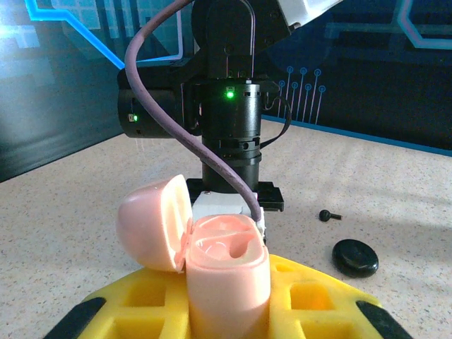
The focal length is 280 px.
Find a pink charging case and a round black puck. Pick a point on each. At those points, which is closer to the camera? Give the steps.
Pink charging case: pixel (222, 252), depth ≈ 7.1 cm
Round black puck: pixel (355, 259), depth ≈ 30.3 cm
Compare the depths: 7.1 < 30.3
Closer: pink charging case
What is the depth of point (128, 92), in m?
0.24
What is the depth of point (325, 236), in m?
0.36
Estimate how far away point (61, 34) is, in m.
0.50
